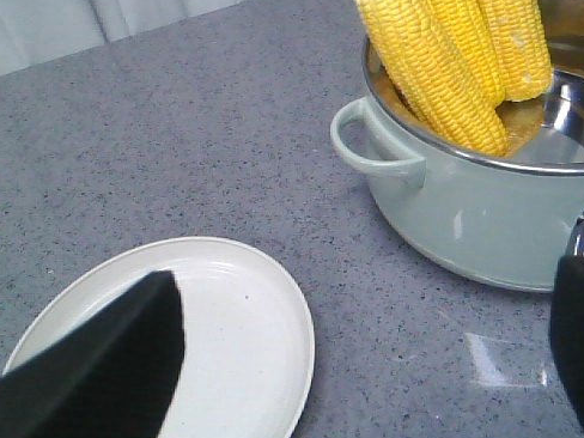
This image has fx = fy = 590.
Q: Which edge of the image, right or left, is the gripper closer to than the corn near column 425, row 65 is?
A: left
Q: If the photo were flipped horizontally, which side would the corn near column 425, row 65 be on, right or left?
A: left
